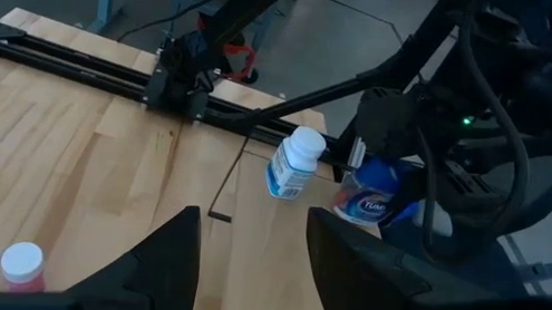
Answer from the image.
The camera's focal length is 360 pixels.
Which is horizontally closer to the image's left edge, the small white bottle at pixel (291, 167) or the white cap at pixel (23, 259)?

the white cap

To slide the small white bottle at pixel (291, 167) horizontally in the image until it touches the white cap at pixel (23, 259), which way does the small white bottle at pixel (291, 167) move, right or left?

left

